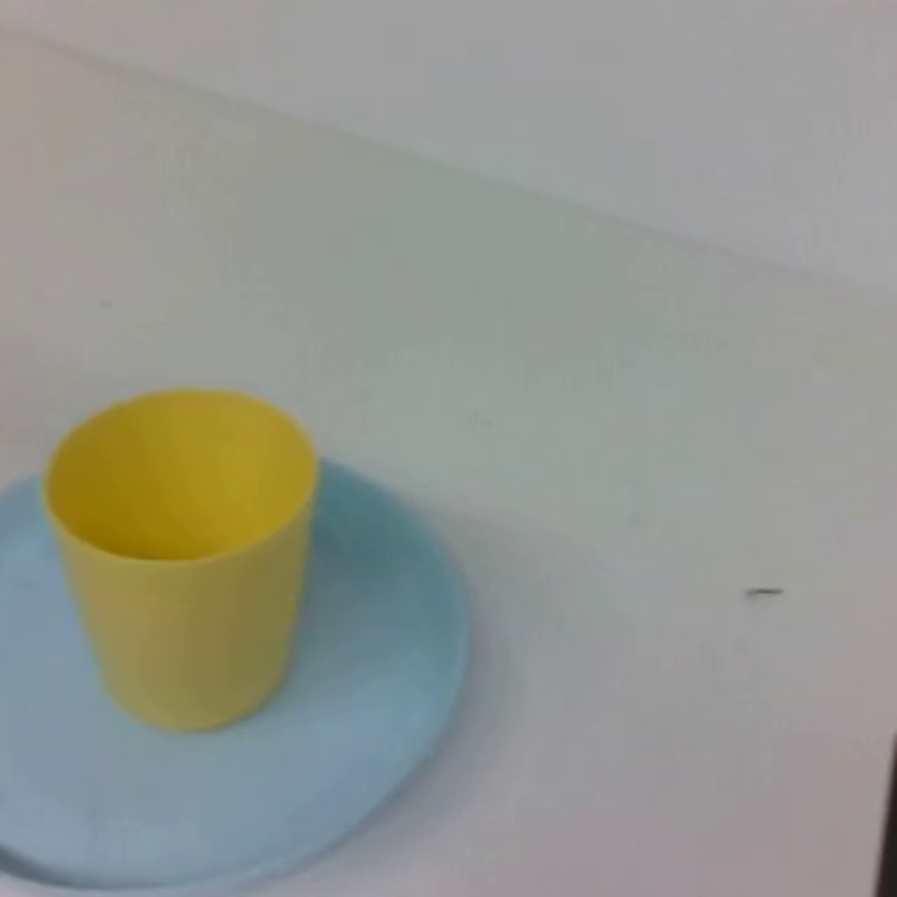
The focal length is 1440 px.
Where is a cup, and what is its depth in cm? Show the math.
Pixel: (180, 496)
Edges: (181, 391), (181, 728)
Size in the image = 728 - 391 = 337 px
Physical size ~ 10.1 cm
Distance = focal length * physical size / size in the image = 1440 * 10.1 / 337 = 43.2 cm
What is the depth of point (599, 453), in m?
0.545
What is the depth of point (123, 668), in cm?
42.0
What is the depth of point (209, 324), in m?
0.600
